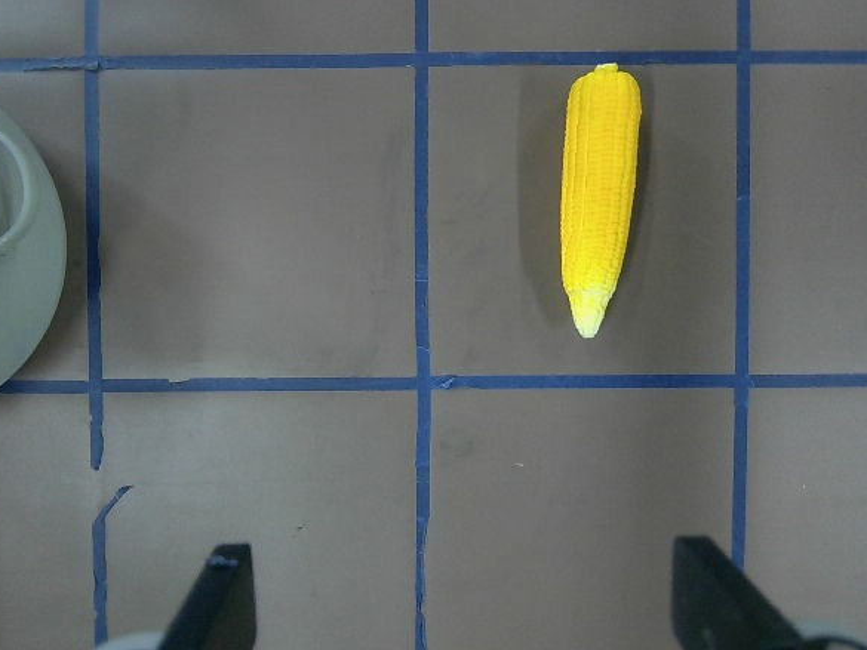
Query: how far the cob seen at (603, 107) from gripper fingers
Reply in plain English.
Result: That's about 37.4 centimetres.
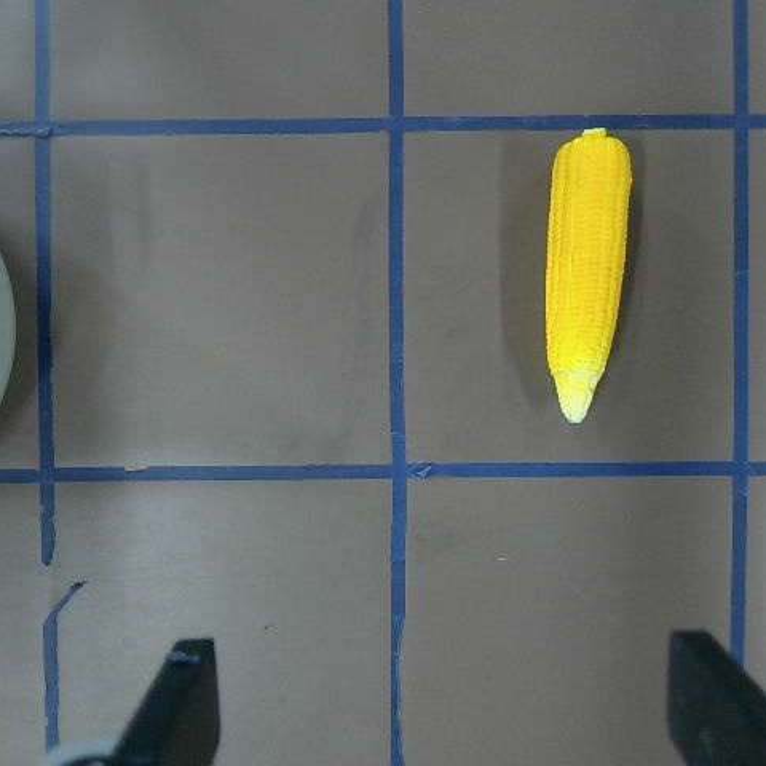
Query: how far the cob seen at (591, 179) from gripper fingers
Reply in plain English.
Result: That's about 37.3 centimetres.
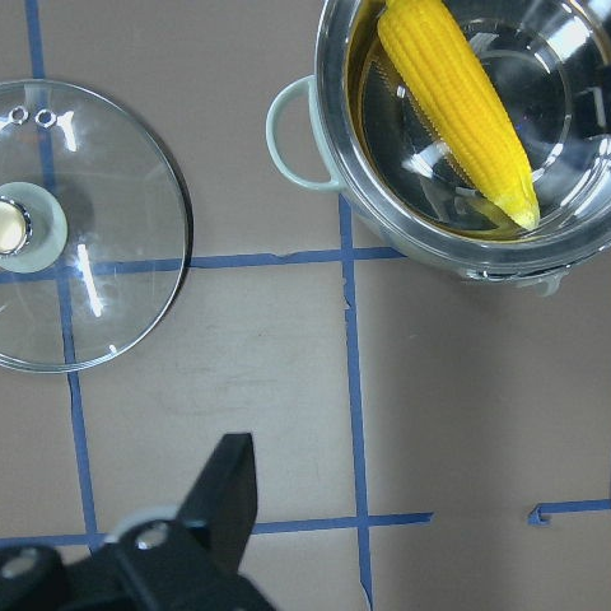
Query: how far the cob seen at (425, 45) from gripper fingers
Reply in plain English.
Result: That's about 32.0 centimetres.
